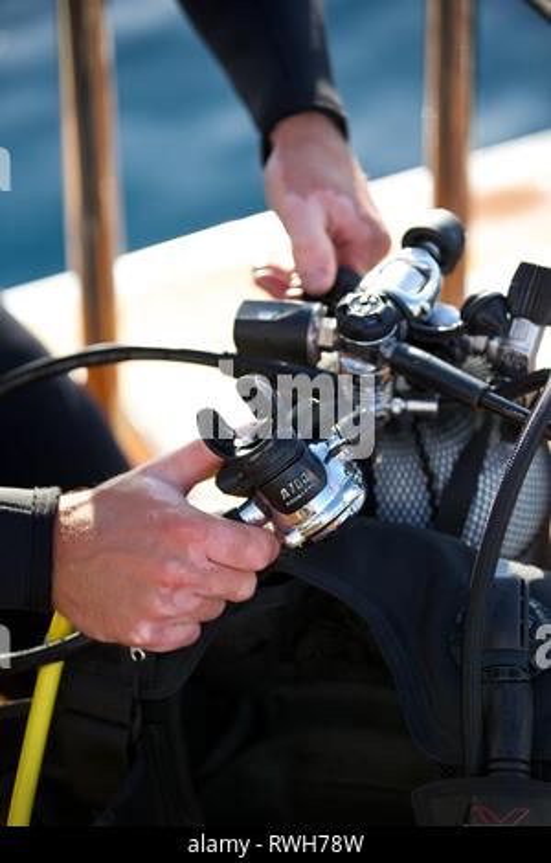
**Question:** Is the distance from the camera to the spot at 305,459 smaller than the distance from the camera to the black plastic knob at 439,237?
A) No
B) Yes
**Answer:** B

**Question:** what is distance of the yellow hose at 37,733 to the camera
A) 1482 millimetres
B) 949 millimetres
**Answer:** A

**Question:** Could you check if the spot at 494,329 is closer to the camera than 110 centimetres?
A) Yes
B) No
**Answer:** B

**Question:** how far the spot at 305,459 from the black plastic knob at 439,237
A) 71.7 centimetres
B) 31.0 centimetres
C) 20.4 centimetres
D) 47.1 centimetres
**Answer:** B

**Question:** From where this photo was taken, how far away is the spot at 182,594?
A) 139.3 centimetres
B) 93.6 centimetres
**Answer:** A

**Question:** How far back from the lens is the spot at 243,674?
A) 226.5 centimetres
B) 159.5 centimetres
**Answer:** B

